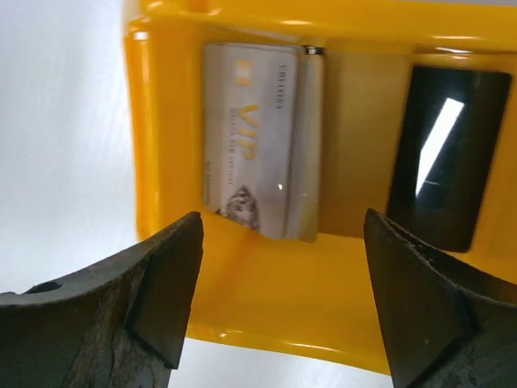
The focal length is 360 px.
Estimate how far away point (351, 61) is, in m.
0.159
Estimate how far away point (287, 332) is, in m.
0.146
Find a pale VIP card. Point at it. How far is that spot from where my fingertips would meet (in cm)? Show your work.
Where the fingertips would meet: pixel (284, 219), depth ≈ 14.9 cm
Pale VIP card: pixel (249, 90), depth ≈ 15.3 cm
Forward = object depth − fingertip depth = 15.3 − 14.9 = 0.4 cm
Right of the fingertips ≈ -1.5 cm
Down from the fingertips ≈ -5.5 cm
Distance = √(forward² + right² + down²) = √(0.4² + (-1.5)² + (-5.5)²) = 5.7 cm
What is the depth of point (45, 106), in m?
0.205
